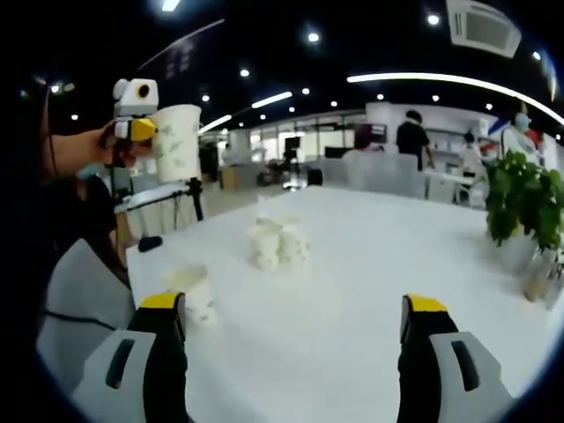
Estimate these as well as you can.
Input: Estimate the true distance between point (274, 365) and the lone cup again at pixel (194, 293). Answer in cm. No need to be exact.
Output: 14
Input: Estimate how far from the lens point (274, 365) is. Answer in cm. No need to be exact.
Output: 18
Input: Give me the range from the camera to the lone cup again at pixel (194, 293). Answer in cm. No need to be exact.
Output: 20
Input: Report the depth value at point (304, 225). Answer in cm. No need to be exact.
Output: 62
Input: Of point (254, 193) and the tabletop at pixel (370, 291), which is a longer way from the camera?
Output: point (254, 193)
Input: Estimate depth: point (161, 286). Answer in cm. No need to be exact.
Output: 31
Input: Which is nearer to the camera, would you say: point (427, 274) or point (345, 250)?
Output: point (427, 274)
